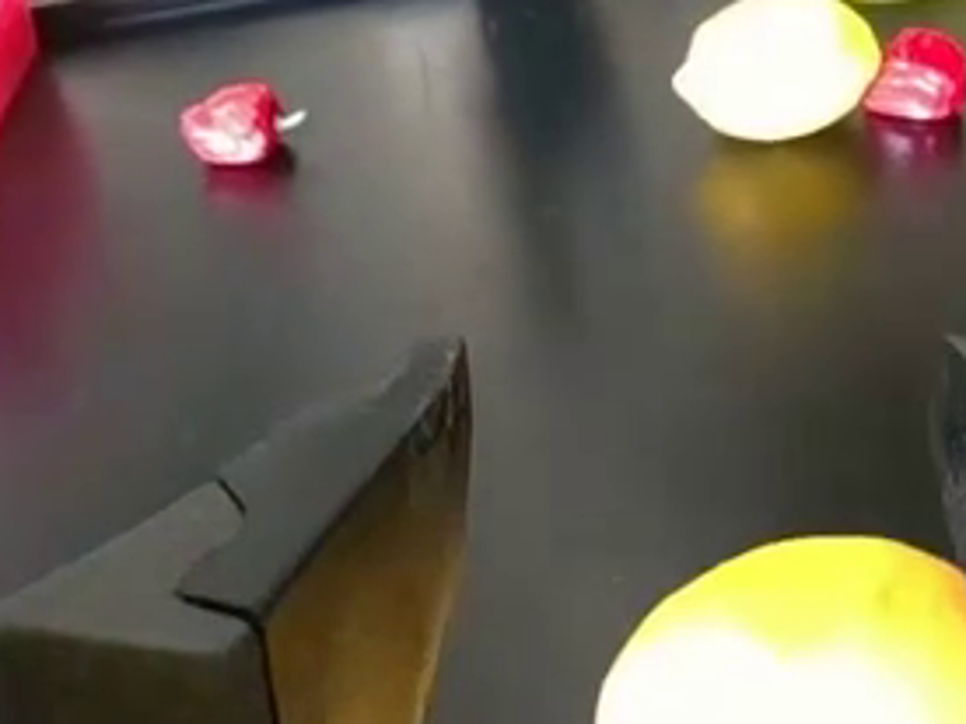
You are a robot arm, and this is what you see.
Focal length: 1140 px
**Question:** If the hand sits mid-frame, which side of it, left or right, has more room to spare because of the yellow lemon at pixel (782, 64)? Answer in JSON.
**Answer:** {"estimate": "left"}

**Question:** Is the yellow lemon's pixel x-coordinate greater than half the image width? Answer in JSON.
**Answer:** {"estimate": "yes"}

